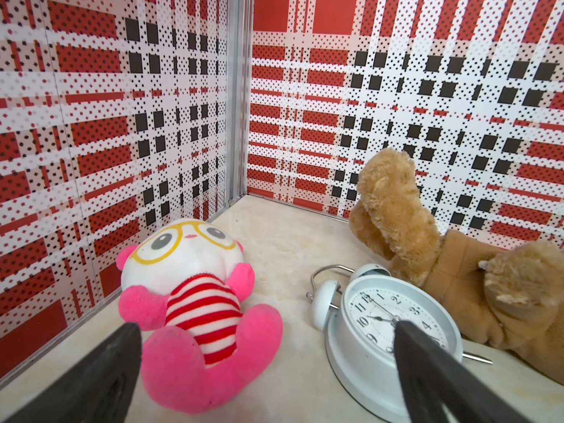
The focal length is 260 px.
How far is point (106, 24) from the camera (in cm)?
29.4
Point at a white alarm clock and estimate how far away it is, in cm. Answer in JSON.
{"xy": [365, 319], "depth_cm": 24.7}
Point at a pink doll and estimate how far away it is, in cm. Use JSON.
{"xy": [203, 308], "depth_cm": 21.6}
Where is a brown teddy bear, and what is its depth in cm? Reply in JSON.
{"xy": [494, 291], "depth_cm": 22.0}
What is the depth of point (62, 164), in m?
0.281
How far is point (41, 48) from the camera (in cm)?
24.5
